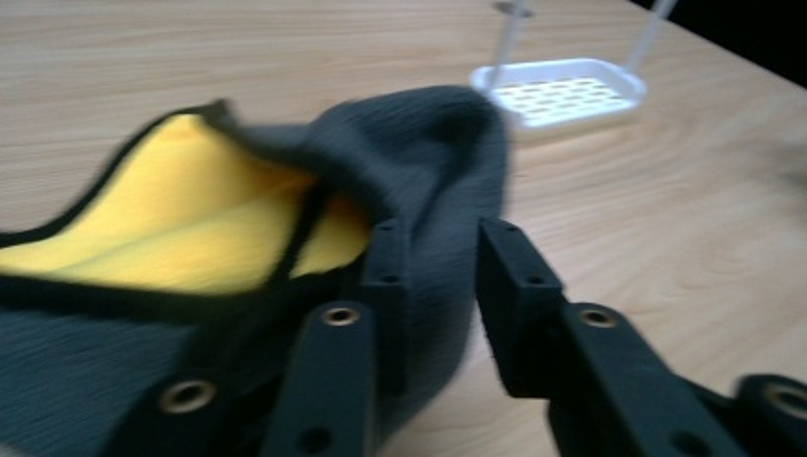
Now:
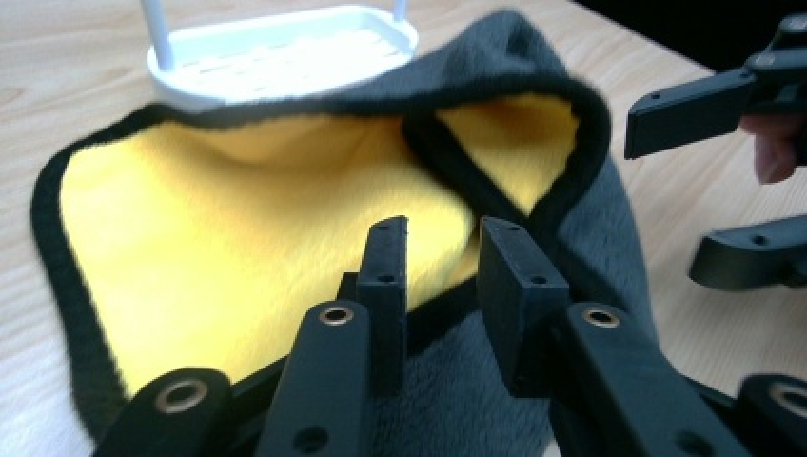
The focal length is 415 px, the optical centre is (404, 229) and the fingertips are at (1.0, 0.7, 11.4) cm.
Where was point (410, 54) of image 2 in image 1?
[633, 99]
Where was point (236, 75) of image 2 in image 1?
[515, 99]
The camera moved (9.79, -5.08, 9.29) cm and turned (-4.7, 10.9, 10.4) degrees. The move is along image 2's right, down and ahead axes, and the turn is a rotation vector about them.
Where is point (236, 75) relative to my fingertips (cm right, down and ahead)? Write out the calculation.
In image 1: (515, 99)
Lens distortion: small
Without the rotation = (515, 99) rotated by (4.7, -10.9, -10.4) degrees = (408, 54)
Disparity in x = 408 - 236 = 172 px
Pixels from centre = 408 - 404 = 4 px
Depth = (focal length * move right - pixels from centre * move ahead) / disparity = (415 * 9.79 - 4 * 9.29) / 172 = (4062.85 - 37.16) / 172 = 4025.69 / 172 = 23.4 cm
Right of the camera = (x - centre x) * depth / focal length = (236 - 404) * 23.4 / 415 = -9.5 cm
Down from the camera = (y - centre y) * depth / focal length = (75 - 229) * 23.4 / 415 = -8.7 cm
From the fingertips = (right, down, depth) - fingertips = (-9.5, -8.7, 23.4) - (1.0, 0.7, 11.4) = (-10.5, -9.4, 12.0) cm
Would closing now pinch that exact spot? no
